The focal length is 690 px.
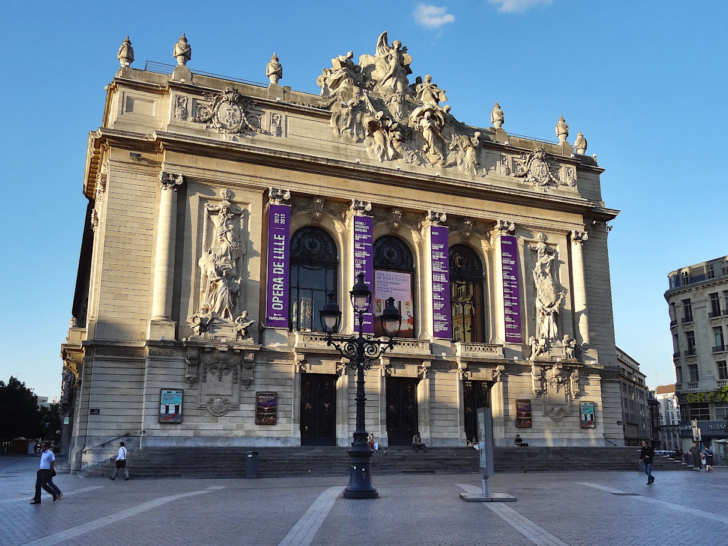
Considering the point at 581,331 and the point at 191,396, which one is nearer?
the point at 191,396

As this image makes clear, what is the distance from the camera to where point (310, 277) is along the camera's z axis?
3678 centimetres

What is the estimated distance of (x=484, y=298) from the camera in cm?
4019

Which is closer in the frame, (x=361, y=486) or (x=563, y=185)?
(x=361, y=486)

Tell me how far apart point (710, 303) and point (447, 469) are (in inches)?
1740

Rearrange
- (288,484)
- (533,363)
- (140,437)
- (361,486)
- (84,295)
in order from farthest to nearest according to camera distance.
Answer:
1. (84,295)
2. (533,363)
3. (140,437)
4. (288,484)
5. (361,486)

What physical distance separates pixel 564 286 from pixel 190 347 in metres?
22.6

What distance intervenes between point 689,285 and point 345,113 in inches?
1719

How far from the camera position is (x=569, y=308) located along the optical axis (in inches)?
1625

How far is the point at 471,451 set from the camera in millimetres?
33845

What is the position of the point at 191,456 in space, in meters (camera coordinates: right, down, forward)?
(-7.24, 7.68, 28.74)

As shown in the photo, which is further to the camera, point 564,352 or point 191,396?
point 564,352

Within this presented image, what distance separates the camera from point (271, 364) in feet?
110

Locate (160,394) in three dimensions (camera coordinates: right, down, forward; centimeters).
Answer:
(-928, 556, 3126)

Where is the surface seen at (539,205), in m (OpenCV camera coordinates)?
(10.68, -4.13, 41.96)

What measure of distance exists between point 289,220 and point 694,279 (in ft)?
158

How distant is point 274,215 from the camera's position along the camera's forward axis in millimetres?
35286

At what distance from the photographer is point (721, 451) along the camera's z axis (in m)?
56.2

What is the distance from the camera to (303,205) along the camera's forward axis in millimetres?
36992

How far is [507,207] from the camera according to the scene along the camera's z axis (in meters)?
41.2

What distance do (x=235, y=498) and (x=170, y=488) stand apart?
15.7 feet

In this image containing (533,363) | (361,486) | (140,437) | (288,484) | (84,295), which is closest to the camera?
(361,486)

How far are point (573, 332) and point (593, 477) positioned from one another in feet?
48.6
